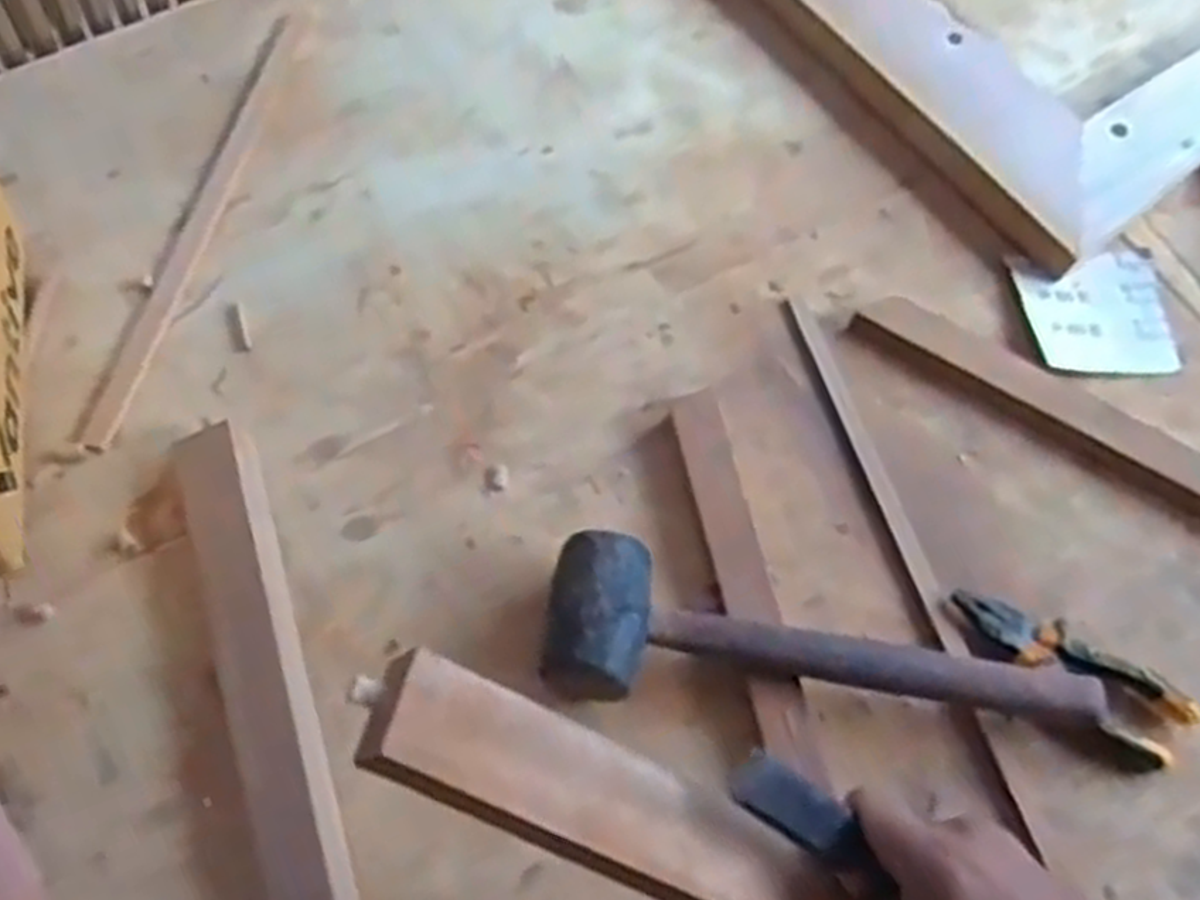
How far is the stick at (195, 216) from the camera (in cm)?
84.1
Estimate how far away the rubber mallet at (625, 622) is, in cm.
69.5
